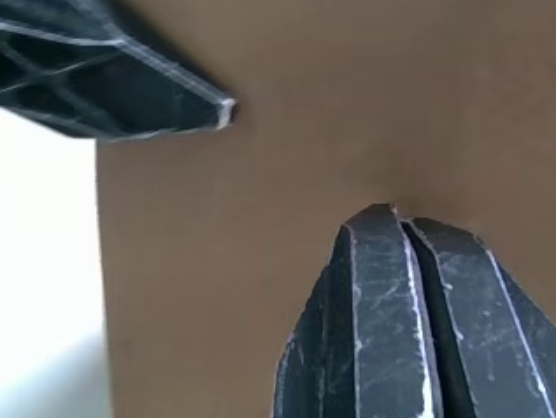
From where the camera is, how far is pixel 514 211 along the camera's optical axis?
3.84 inches

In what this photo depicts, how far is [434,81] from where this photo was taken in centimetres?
9.1

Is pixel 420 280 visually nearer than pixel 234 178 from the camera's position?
Yes

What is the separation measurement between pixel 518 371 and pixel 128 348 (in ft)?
0.29

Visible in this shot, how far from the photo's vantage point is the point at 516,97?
8.9 centimetres

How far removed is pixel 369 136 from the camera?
9.9 cm

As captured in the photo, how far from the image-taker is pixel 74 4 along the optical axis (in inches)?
4.23

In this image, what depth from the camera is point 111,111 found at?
11.2cm

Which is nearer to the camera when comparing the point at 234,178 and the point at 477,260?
the point at 477,260

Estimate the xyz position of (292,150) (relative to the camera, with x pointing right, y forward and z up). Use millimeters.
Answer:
(2, 105, 9)

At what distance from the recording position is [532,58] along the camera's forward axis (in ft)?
0.28

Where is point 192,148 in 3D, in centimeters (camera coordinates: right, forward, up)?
(-1.3, 11.1, 1.0)

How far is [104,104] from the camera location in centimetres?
11.2

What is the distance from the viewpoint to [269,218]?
0.372 ft

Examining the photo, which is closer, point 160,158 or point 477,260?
point 477,260

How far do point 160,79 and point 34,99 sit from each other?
23 mm

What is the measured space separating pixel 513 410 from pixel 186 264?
0.243ft

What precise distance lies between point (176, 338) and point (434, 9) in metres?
0.08

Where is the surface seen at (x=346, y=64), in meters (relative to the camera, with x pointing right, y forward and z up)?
(0.009, 0.094, 0.020)

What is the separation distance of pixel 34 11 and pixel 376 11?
53mm

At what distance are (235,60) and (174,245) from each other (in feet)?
0.12
